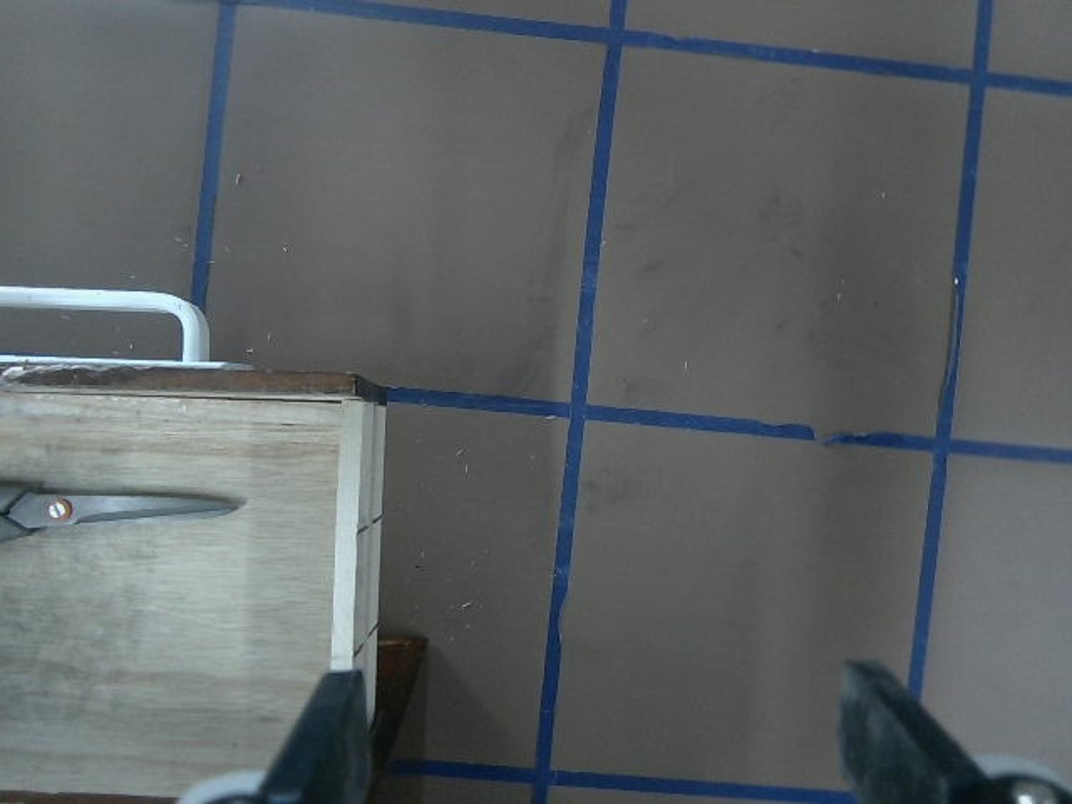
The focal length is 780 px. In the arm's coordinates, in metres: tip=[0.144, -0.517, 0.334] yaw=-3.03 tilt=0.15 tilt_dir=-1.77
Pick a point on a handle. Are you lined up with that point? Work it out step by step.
Handle: at (12, 297)
Spot straight below the gripper: (539, 515)
Error right in the picture ≈ -0.234 m
Error up in the picture ≈ 0.116 m
Picture right, in the arm's axes = (cos(yaw), sin(yaw)) = (cos(-3.03), sin(-3.03)) = (-0.994, -0.111)
Picture up, in the arm's axes = (-sin(yaw), cos(yaw)) = (0.111, -0.994)
Move = error right · picture right + error up · picture up = -0.234 · (-0.994, -0.111) + 0.116 · (0.111, -0.994) = (0.245, -0.089) m
New position = tip + move = (0.144, -0.517) + (0.245, -0.089) = (0.389, -0.606) m
Distance to move = √(0.245² + (-0.089)²) = 0.261 m
Lined up (within 0.02 m)? 0.261 ≥ 0.02, so no
